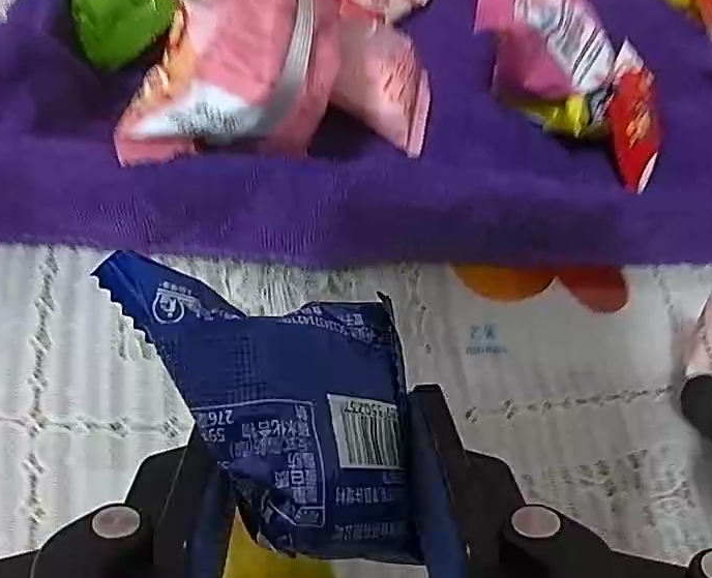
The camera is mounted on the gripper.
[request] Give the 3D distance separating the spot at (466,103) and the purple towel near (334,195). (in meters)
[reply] 0.120 meters
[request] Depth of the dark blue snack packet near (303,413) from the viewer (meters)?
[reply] 0.096 meters
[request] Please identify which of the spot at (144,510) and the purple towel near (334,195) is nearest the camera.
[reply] The spot at (144,510)
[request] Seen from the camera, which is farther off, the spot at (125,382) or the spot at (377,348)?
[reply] The spot at (125,382)
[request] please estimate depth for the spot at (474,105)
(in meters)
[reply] 0.280 meters
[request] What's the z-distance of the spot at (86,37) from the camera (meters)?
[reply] 0.211 meters
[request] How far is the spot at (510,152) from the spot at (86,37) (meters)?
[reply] 0.184 meters
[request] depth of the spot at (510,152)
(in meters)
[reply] 0.271 meters
